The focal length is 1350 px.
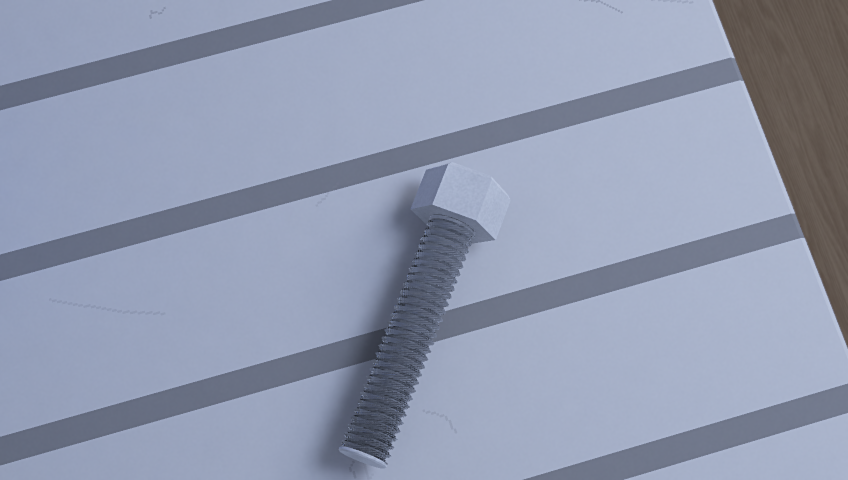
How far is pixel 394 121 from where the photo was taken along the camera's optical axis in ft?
1.480

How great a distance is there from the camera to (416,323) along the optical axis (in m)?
0.411

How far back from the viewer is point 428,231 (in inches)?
16.73

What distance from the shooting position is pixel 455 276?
16.71 inches

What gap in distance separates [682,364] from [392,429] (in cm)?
9.6

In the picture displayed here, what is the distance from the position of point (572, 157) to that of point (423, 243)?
63 millimetres

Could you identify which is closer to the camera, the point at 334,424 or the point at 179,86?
the point at 334,424

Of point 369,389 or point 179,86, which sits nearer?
point 369,389

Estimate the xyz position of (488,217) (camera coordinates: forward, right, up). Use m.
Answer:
(0.421, 0.020, 0.007)

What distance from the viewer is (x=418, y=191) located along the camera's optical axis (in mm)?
430

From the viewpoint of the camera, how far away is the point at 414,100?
17.85 inches

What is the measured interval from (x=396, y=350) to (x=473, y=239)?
48 mm

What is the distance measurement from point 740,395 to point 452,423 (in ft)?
0.299

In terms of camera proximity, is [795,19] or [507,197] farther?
[795,19]

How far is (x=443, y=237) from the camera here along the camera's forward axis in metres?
0.420

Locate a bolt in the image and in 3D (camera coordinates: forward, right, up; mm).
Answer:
[450,229], at (421, 8, 3)

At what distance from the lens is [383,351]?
41.1 cm

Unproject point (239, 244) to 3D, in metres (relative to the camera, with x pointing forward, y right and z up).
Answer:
(0.438, -0.060, -0.001)
